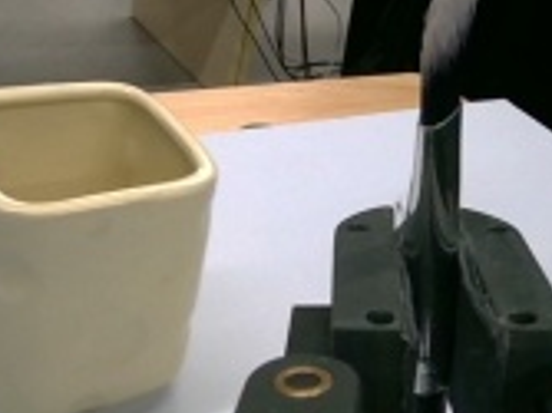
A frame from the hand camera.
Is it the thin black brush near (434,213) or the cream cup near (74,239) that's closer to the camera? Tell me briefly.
The thin black brush.
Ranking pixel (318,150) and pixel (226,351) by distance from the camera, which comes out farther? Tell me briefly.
Pixel (318,150) is the farther one.
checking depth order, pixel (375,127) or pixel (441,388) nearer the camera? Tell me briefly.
pixel (441,388)
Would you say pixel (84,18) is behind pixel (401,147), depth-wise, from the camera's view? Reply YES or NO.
YES.
